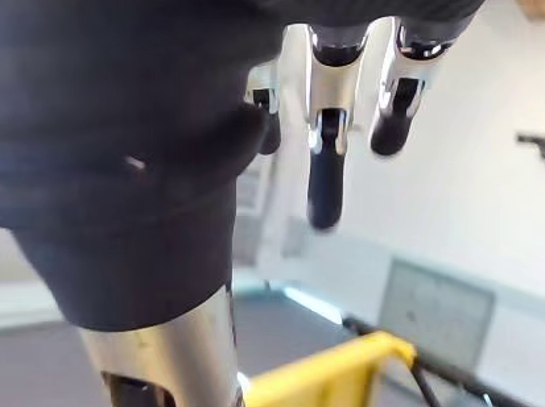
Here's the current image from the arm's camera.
**Question:** Work out how far point 119,285 is from the camera's viewpoint.
**Answer:** Estimated at 6.2 centimeters.

**Question:** Not the pixel distance, the real one: how far is point 25,7 from point 317,21?
**Answer:** They're about 4.7 centimeters apart.

**Question:** Compute the depth of point 25,7 in camera coordinates.
**Answer:** I'd estimate 4.2 centimeters.

**Question:** Point 136,365 — depth?
**Answer:** Roughly 6.9 centimeters from the viewpoint.

**Question:** What's the distance to point 143,401 from the camera position?
**Answer:** Maybe 7.2 centimeters.

**Question:** Between point 143,401 and point 119,285, how far is it?
**Answer:** Looks like 2.6 centimeters.

**Question:** Say the depth of point 317,21.
**Answer:** I'd say 7.3 centimeters.

**Question:** Depth reading at point 289,21?
**Answer:** Looks like 6.7 centimeters.

